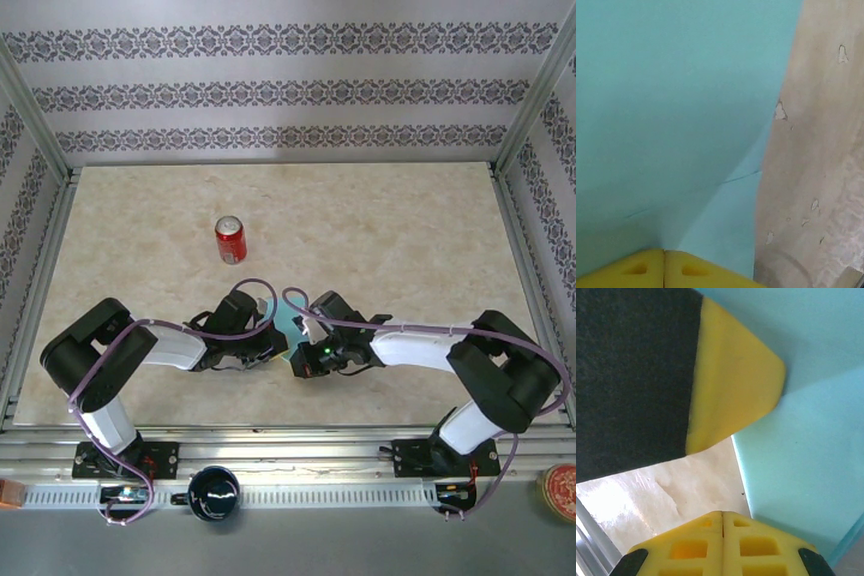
Operator: Of the surface at (701, 122) and the surface at (613, 129), which sits deeper in the scene? Reply in plain English.
Robot: Seen from the camera, of the surface at (701, 122) and the surface at (613, 129) the further one is the surface at (701, 122).
Operator: Of the surface at (630, 139) and the surface at (833, 127), which sits deeper in the scene? Reply in plain English.
Robot: Seen from the camera, of the surface at (630, 139) and the surface at (833, 127) the further one is the surface at (833, 127).
Operator: Of the surface at (758, 199) and the surface at (663, 25), which sits deeper in the scene? Reply in plain English.
Robot: Seen from the camera, of the surface at (758, 199) and the surface at (663, 25) the further one is the surface at (758, 199).
Operator: Determine the distance from the surface at (630, 139) to the surface at (701, 122). Reply in plain English.
Robot: The surface at (701, 122) lies at a distance from the surface at (630, 139) of about 2cm.
Operator: Could you estimate how far the surface at (681, 136) is from the camera? Reply in plain English.
Robot: From where the picture was taken, the surface at (681, 136) is about 9cm away.
Operator: Based on this photo, what's the distance between the surface at (663, 25) and the surface at (833, 127)? Reply in plain English.
Robot: From the surface at (663, 25) to the surface at (833, 127) it is 13cm.
Operator: Between the surface at (758, 199) and the surface at (681, 136), how far is it? Reply in plain English.
Robot: Measured point to point, the surface at (681, 136) and the surface at (758, 199) are 6cm apart.
